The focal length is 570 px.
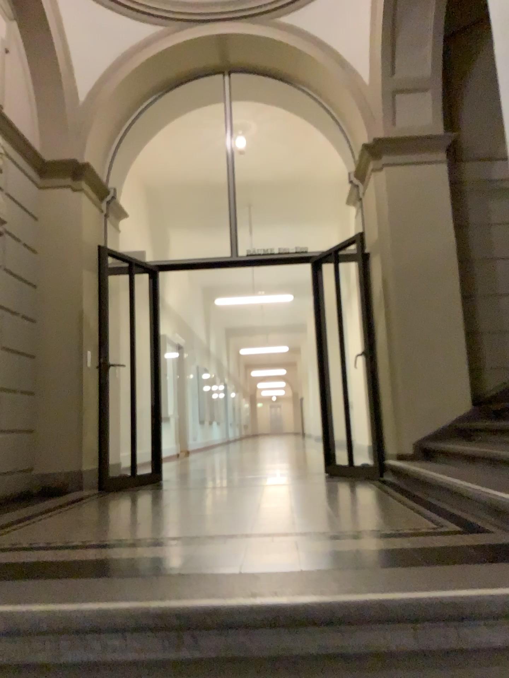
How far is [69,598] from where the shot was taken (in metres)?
1.63

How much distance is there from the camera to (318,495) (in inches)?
145

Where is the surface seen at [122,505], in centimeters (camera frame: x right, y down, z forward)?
(-84, 106, 360)

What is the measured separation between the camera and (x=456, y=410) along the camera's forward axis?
4863 millimetres

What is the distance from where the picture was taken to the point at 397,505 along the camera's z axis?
10.1ft

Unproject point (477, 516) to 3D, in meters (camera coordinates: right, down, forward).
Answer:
(0.94, 0.76, 2.44)

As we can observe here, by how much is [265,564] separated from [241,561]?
10cm

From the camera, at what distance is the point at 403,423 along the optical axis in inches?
193

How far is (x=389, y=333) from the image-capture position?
4973mm

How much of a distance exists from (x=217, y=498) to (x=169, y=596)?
2146mm

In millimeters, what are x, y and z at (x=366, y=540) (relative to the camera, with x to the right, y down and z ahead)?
(435, 803, 2258)

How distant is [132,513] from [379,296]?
284 cm

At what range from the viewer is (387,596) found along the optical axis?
150 cm

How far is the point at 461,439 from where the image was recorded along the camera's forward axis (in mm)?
4332

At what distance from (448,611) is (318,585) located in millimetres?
354

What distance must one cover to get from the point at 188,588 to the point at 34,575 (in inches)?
26.0

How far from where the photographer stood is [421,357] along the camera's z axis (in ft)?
16.2
